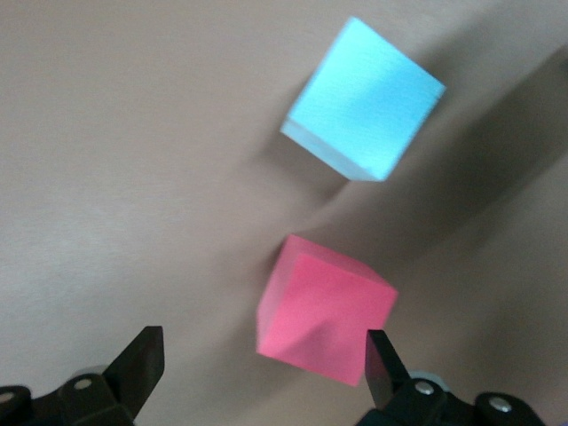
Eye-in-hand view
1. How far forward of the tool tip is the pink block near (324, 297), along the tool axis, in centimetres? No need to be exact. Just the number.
2
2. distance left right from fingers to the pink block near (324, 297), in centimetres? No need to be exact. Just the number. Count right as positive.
3
